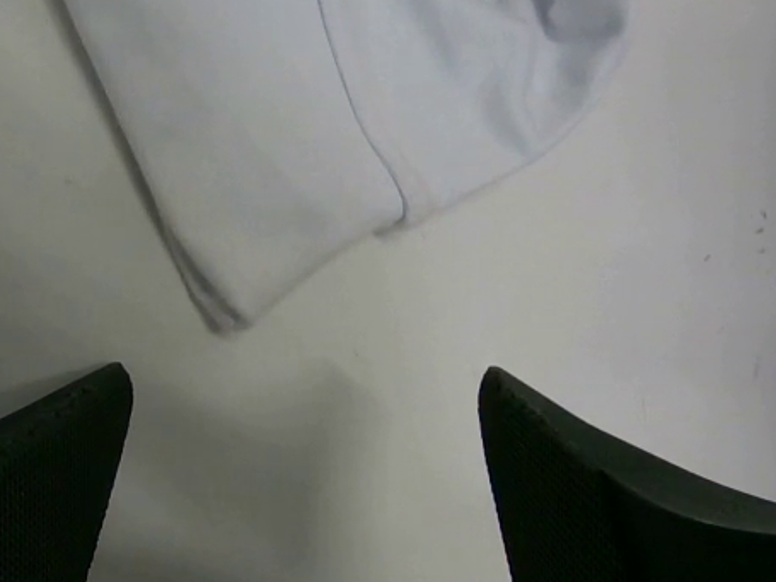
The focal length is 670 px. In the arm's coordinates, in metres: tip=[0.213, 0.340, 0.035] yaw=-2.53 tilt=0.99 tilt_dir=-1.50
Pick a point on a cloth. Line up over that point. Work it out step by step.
Cloth: at (324, 64)
Going straight down, the gripper lands at: (236, 365)
Offset right in the picture ≈ 0.028 m
Offset up in the picture ≈ 0.080 m
Picture right, in the arm's axes = (cos(yaw), sin(yaw)) = (cos(-2.53), sin(-2.53)) = (-0.819, -0.574)
Picture up, in the arm's axes = (-sin(yaw), cos(yaw)) = (0.574, -0.819)
Move = offset right · picture right + offset up · picture up = 0.028 · (-0.819, -0.574) + 0.080 · (0.574, -0.819) = (0.023, -0.082) m
Target = tip + move = (0.213, 0.340) + (0.023, -0.082) = (0.236, 0.258) m
Distance to move = √(0.023² + (-0.082)²) = 0.085 m
Lined up before the move (within 0.02 m)? 0.085 ≥ 0.02, so no
